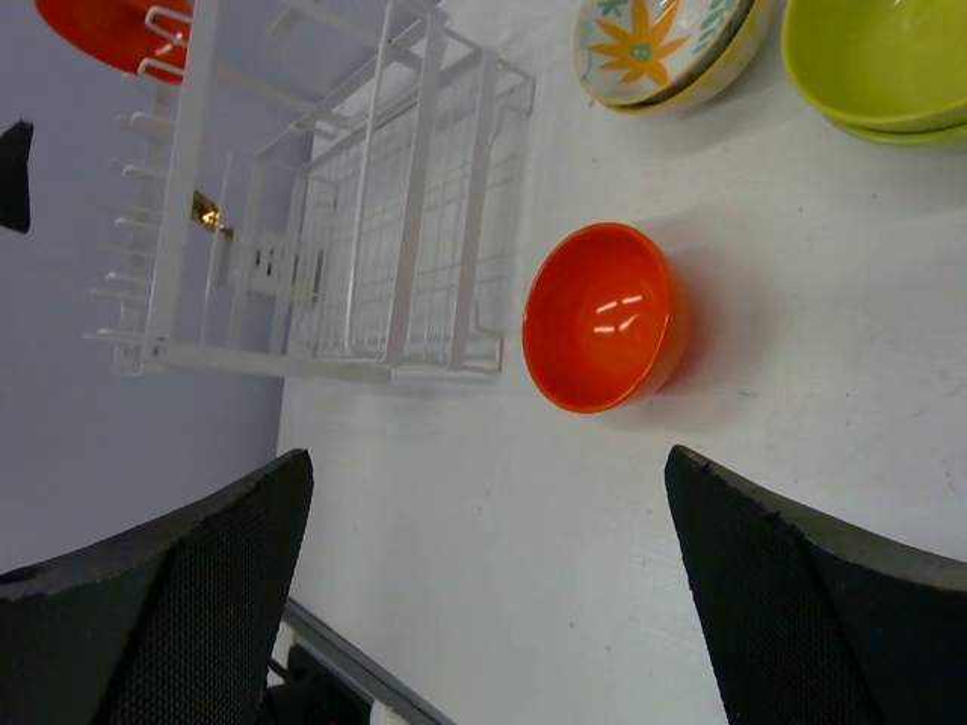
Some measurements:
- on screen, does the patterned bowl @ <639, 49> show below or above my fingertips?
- Above.
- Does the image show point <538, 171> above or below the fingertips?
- Above.
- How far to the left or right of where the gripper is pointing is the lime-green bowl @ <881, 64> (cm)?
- Right 17.2cm.
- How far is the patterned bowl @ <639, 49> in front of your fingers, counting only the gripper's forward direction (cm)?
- 31.5cm.
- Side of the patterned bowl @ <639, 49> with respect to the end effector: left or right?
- Right.
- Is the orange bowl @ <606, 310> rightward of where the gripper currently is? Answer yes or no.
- Yes.
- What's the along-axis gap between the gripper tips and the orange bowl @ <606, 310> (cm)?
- 18.6cm.
